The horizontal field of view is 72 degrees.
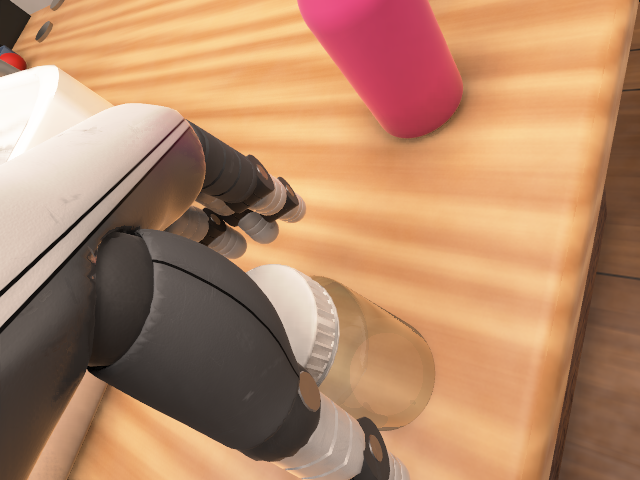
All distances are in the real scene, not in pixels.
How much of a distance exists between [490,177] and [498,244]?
0.05 metres

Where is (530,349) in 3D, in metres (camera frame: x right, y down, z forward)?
(0.117, 0.061, 0.245)

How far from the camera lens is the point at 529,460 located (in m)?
0.23

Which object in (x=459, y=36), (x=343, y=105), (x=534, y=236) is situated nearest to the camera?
(x=534, y=236)

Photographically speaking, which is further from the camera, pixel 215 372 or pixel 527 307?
pixel 527 307

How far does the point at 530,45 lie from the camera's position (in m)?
0.32

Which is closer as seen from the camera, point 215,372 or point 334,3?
point 215,372

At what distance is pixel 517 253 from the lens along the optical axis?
268 mm

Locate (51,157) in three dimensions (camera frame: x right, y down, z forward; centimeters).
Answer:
(-6.2, -1.9, 10.1)

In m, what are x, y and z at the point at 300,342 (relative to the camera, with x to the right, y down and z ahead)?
(-0.008, 0.040, 0.171)

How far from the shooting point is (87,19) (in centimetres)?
91.2

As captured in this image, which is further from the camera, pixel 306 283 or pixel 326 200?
pixel 326 200

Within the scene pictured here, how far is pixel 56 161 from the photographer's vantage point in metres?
0.10

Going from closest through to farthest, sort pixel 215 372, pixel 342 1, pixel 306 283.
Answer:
1. pixel 215 372
2. pixel 306 283
3. pixel 342 1

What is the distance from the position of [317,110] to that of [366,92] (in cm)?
12.1

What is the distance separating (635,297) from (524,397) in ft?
3.17

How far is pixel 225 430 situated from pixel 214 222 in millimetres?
170

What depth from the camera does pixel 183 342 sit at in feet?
0.33

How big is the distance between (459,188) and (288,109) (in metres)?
0.21

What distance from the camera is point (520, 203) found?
0.28 metres

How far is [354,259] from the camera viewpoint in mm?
330

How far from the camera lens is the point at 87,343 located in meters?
0.09

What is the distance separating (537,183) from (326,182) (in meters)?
0.17
